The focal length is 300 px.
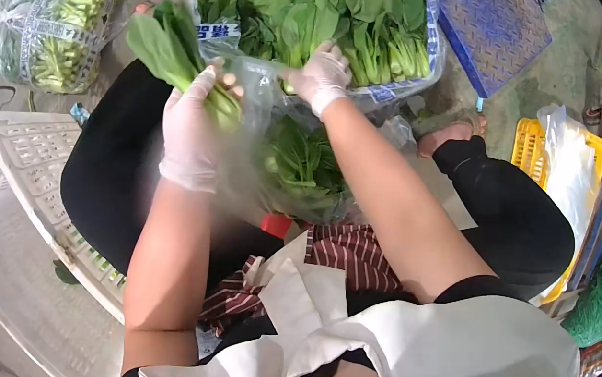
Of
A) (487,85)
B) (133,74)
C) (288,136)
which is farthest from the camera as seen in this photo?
(487,85)

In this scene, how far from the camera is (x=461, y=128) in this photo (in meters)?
0.662

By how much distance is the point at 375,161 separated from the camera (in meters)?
0.363

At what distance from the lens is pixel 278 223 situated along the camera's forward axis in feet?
2.303

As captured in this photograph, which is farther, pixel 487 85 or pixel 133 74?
pixel 487 85

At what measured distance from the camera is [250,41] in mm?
505

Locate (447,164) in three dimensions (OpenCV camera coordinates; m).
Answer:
(0.341, -0.048, 0.625)

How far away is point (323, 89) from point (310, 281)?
0.277m

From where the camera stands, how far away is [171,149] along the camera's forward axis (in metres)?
0.288

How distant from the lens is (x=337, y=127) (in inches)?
16.23

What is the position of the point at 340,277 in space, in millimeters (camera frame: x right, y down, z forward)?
(47, 106, 340)

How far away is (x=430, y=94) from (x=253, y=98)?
54.5 centimetres

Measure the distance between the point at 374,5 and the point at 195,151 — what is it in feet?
1.476

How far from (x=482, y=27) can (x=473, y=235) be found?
1.718 feet

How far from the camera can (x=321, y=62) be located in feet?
1.494

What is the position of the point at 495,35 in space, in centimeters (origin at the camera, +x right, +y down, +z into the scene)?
(52.6, -39.2, 58.2)

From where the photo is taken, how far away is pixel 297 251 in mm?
422

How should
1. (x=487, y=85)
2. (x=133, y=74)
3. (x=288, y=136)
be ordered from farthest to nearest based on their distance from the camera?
(x=487, y=85) > (x=288, y=136) > (x=133, y=74)

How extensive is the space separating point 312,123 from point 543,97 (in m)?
0.864

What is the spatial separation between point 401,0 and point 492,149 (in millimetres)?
539

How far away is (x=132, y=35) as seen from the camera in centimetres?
26.7
